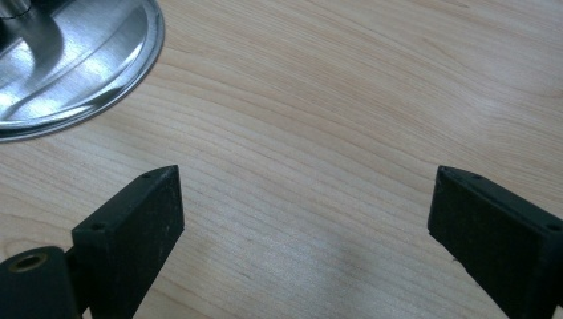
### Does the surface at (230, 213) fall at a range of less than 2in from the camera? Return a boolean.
false

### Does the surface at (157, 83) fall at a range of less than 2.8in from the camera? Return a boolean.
false

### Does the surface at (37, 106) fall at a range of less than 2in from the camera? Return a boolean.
false

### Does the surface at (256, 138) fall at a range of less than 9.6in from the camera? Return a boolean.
true

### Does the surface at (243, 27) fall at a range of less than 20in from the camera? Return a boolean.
true

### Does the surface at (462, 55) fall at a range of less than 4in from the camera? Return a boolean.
false

